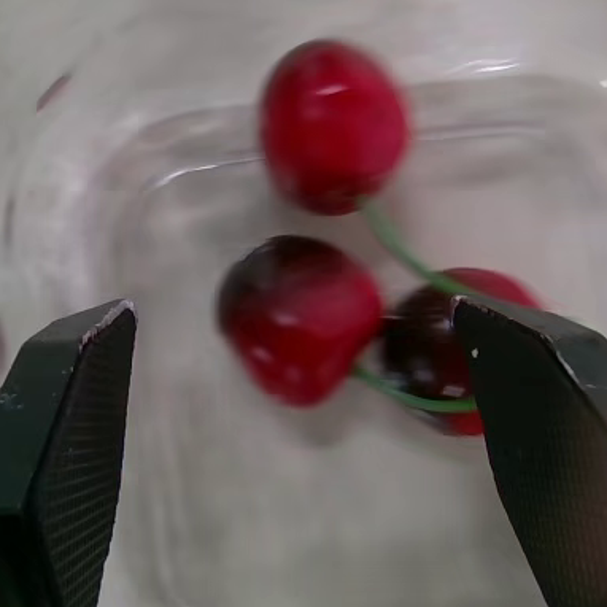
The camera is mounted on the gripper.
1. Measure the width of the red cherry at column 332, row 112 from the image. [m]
around 0.03 m
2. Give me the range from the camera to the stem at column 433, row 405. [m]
around 0.11 m
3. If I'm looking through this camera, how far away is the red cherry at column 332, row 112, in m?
around 0.11 m
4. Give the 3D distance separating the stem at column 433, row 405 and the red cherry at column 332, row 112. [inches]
around 2 in
